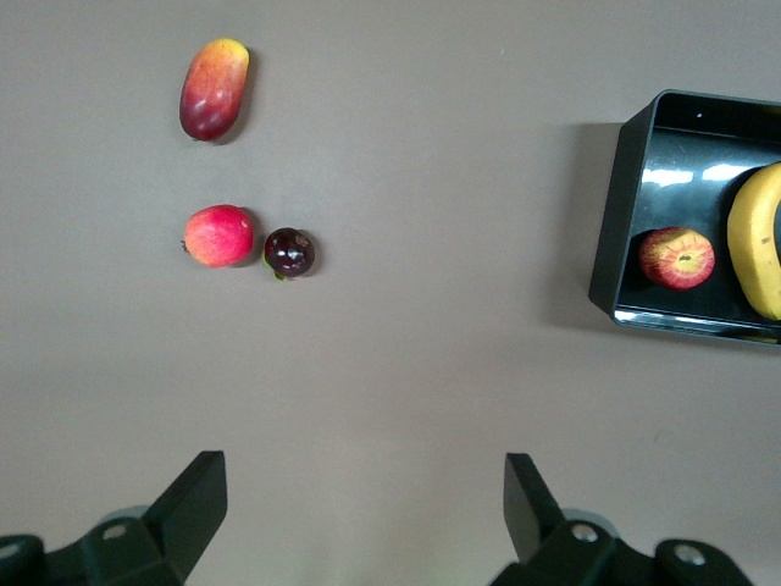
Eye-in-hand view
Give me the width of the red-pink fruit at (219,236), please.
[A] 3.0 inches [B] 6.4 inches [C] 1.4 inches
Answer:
A
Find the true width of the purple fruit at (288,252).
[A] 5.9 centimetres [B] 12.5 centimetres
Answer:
A
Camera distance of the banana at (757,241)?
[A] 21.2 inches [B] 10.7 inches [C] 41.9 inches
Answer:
A
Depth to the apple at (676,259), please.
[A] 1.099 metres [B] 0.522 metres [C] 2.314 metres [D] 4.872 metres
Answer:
B
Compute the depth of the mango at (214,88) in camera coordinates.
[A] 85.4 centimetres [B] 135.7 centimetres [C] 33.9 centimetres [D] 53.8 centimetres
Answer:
D
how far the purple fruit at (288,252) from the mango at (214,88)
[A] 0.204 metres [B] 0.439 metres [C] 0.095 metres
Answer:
A
